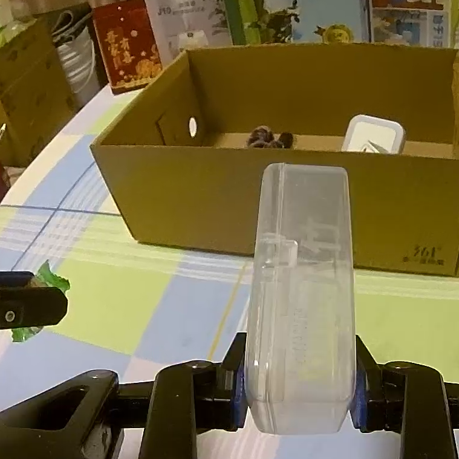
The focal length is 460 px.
- The white container near x=299, y=354 — how long is it? Reply in plain English.
- It's 7.9 cm long.
- The white container near x=299, y=354 — how wide is it in reality? Reply in plain English.
- Roughly 2.6 cm.
- Which is farther from the spot the photo was taken from, the cardboard box near x=178, y=169 or the white container near x=299, y=354? Reply in plain English.
- The cardboard box lies farther out.
